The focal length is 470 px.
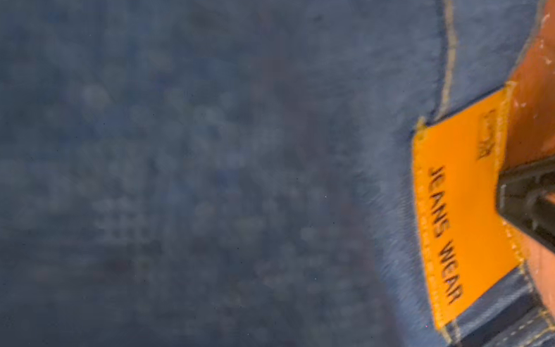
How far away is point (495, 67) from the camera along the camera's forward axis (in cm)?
14.7

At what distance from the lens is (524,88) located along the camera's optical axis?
0.169 m

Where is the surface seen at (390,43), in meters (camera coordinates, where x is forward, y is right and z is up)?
(0.134, 0.032, 0.033)

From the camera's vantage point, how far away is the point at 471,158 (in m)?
0.154

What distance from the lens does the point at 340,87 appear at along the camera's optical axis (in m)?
0.134

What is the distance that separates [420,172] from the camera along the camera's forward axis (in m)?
0.145

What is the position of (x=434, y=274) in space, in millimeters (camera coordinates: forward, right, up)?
(153, 53, -32)

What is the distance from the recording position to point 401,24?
13.4 centimetres

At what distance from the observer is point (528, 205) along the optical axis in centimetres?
14.8

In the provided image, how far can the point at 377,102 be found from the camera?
13.6cm

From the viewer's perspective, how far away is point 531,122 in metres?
0.171

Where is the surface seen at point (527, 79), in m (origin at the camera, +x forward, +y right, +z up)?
(0.169, 0.094, 0.034)
